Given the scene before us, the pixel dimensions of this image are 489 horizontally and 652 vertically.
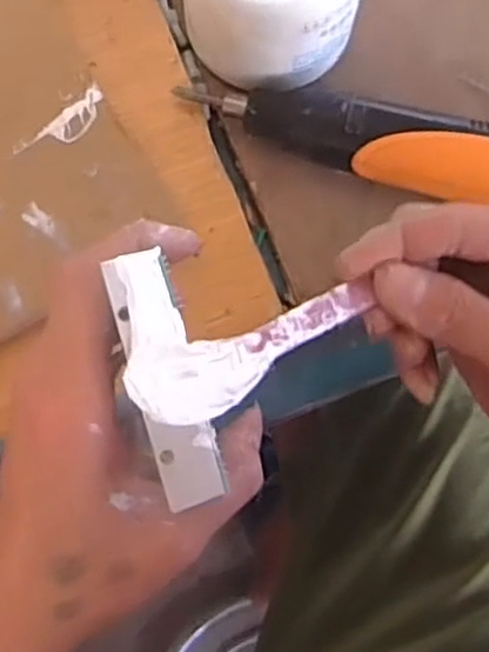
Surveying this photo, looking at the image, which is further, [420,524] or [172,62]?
[420,524]

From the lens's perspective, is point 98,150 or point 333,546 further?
point 333,546

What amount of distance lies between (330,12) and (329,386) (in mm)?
181

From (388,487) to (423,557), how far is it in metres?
0.057

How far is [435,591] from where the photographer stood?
0.558 metres

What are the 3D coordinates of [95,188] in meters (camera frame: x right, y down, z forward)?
(-0.075, -0.069, 0.405)

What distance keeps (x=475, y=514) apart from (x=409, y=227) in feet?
1.148

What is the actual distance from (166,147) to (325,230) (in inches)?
3.78

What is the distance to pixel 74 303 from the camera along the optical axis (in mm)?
253

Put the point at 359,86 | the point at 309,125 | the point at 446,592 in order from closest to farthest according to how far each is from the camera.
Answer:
the point at 309,125, the point at 359,86, the point at 446,592

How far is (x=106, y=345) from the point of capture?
9.94 inches

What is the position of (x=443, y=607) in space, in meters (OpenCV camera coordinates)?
(0.136, 0.192, 0.556)

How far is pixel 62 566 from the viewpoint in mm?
257

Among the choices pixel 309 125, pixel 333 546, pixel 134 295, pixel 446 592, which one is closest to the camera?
pixel 134 295

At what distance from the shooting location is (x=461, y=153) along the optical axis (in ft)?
1.312

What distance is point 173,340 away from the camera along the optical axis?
0.250 m

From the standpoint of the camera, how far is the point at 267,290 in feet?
1.372

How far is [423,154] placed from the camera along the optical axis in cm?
40.3

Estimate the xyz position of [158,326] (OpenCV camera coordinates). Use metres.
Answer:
(-0.027, 0.000, 0.249)

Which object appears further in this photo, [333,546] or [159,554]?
[333,546]

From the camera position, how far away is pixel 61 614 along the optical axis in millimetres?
259

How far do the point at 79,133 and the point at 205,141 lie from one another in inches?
2.63

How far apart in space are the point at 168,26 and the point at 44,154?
0.352 feet
